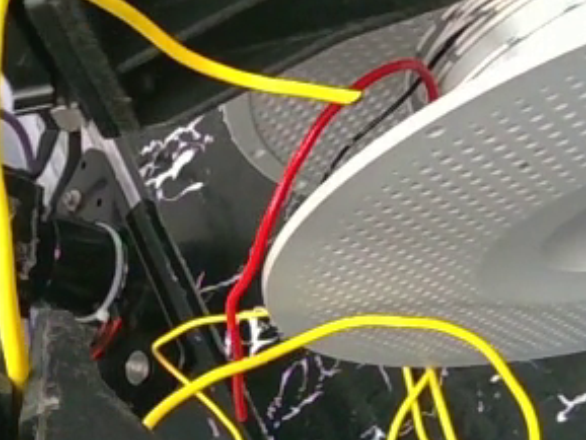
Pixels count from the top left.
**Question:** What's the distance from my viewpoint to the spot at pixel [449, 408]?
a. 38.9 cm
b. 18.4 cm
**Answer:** a

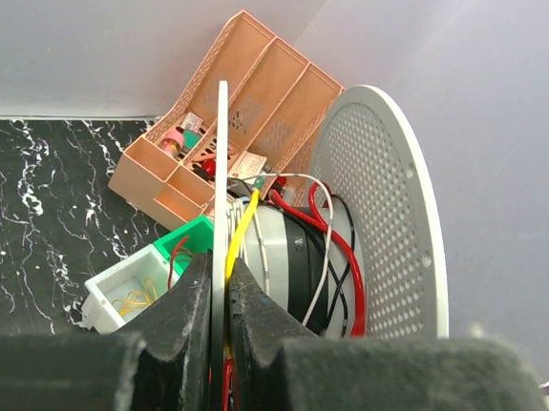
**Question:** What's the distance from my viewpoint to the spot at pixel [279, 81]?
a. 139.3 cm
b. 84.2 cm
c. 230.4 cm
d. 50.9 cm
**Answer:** b

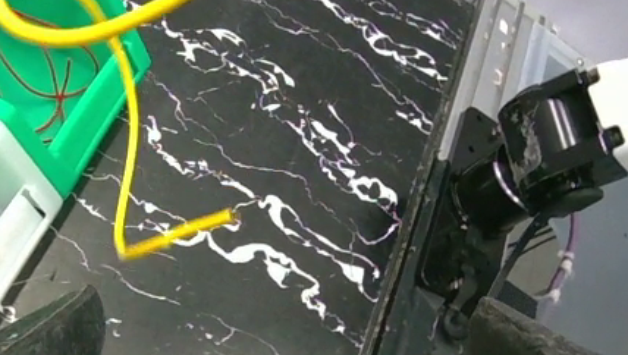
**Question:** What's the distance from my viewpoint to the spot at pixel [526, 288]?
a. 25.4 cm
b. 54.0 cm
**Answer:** b

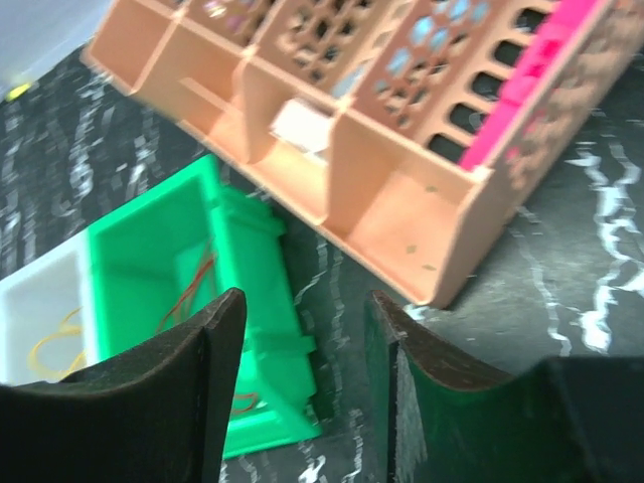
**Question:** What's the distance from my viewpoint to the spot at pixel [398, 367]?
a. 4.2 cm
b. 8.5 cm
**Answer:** b

